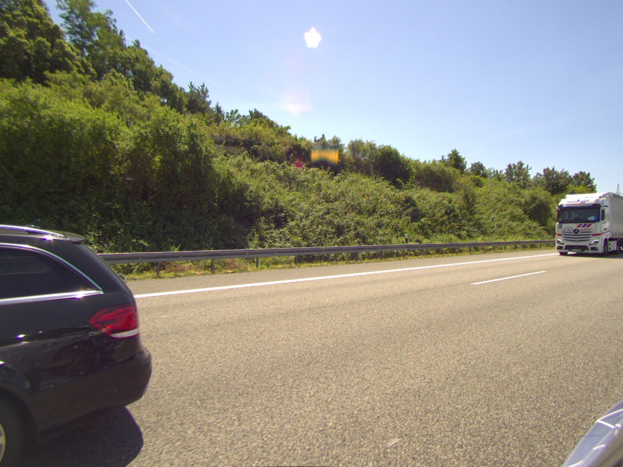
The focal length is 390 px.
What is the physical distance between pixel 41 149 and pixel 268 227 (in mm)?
10212

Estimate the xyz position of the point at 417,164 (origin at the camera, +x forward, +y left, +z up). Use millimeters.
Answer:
(43135, -11728, 7408)

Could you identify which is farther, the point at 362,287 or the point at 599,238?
the point at 599,238

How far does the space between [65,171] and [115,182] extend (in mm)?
1871

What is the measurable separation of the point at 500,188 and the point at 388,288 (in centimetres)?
4663

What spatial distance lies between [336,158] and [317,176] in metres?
4.73

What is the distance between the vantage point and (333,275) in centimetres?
1309

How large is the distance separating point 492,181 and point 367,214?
4219 cm

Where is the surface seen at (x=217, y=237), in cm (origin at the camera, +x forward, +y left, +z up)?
(1787, 438, -18)

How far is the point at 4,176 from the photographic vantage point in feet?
45.0

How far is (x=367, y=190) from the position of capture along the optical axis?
29261 mm

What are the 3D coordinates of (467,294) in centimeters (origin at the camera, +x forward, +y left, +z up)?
(899, -357, -133)

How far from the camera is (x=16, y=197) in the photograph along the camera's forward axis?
1375cm

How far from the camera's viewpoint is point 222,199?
19401mm

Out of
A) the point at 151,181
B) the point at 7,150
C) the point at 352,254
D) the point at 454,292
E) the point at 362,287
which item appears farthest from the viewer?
the point at 352,254

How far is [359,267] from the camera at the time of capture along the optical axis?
15547mm

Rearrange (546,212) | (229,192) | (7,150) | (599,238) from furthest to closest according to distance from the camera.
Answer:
(546,212) > (599,238) > (229,192) > (7,150)

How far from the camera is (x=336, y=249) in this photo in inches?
704

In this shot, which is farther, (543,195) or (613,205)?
(543,195)

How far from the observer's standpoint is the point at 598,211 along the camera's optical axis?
25654 millimetres

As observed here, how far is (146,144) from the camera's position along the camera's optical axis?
1674cm

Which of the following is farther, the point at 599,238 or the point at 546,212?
the point at 546,212

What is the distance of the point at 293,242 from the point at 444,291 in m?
11.0
